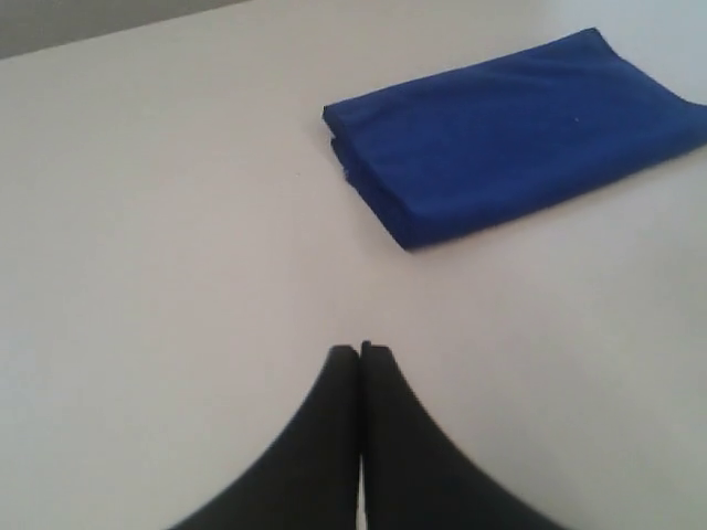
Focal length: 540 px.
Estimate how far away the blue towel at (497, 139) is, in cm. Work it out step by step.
Actual size ≈ 29.6 cm
Edge pixels: (351, 183), (667, 89)
Apparent size = sqrt((667 - 351)^2 + (183 - 89)^2) = 330 px
Depth = focal length * actual size / apparent size = 540 * 29.6 / 330 = 48.4 cm
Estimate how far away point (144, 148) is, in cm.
49.5
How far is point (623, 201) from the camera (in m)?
0.416
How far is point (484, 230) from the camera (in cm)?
40.3
